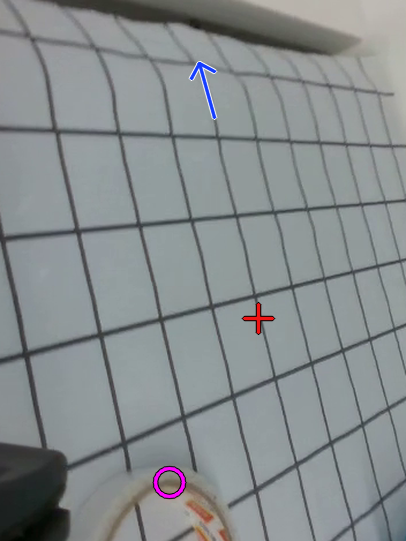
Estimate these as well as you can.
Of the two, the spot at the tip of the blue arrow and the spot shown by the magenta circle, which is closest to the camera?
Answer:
spot shown by the magenta circle
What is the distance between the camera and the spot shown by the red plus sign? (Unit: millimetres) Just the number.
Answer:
409
